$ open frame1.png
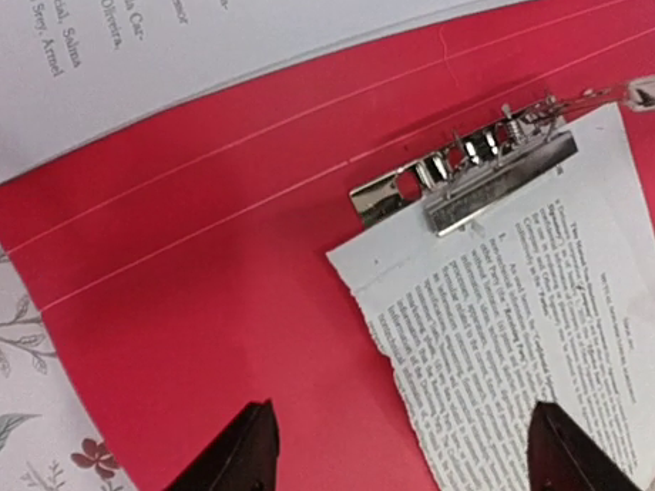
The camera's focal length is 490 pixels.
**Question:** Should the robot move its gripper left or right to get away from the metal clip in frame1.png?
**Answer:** left

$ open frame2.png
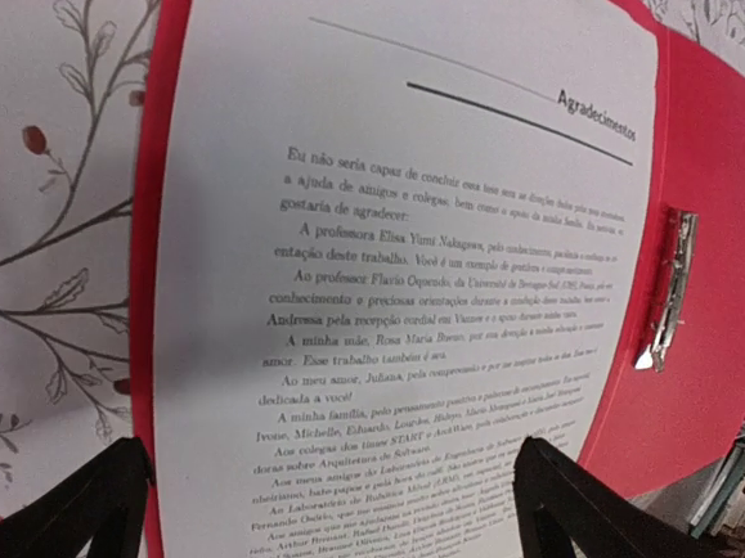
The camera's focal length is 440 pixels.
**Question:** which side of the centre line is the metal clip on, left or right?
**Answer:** right

